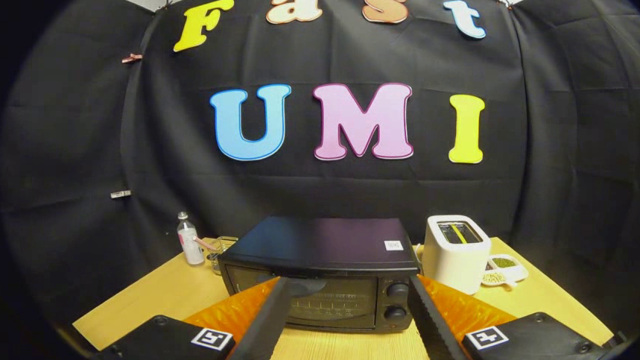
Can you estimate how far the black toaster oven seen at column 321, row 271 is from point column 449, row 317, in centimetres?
28.0
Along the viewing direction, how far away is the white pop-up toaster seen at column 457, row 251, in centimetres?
41.7
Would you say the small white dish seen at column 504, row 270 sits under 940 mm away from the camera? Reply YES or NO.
YES.
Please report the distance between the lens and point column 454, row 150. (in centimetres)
85.5
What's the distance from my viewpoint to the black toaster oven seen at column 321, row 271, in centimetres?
34.1
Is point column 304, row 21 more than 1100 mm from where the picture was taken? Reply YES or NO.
NO.
